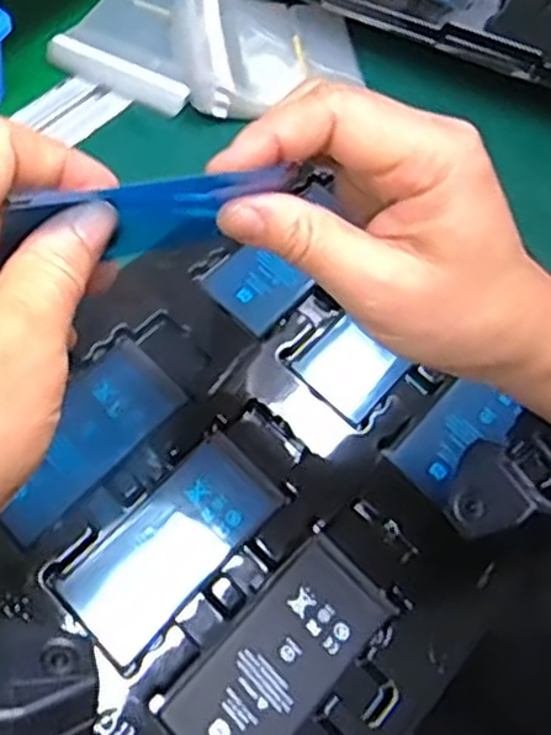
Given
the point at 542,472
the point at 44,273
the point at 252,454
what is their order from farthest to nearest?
the point at 252,454 > the point at 542,472 > the point at 44,273

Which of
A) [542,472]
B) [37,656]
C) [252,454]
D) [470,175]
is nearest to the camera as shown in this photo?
[37,656]

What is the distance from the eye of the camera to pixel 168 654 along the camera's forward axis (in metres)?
0.350

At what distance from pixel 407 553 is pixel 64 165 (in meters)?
0.257

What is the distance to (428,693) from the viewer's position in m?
0.362

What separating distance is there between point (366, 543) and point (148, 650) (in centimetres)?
10.7

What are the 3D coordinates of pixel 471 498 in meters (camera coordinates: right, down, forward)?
(0.068, 0.044, 0.323)

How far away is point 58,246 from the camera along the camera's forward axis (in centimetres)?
20.8

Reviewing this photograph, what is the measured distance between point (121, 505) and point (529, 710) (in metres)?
0.296

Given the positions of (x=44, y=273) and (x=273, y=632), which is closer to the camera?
(x=44, y=273)

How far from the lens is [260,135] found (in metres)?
0.251

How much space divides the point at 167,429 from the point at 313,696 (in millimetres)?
122

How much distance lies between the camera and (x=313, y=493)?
0.396 m

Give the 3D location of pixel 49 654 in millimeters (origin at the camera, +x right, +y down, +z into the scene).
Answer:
(-59, 72, 223)

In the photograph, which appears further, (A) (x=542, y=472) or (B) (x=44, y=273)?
(A) (x=542, y=472)

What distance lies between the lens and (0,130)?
187mm

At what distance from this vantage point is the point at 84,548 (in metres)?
0.362

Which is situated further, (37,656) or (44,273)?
(37,656)

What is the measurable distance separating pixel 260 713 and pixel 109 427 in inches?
5.13

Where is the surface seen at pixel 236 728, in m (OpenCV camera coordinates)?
(-0.018, 0.135, 0.348)

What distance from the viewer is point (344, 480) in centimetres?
40.3

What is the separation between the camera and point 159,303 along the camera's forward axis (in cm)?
41.4

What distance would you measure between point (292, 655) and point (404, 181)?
0.205 meters
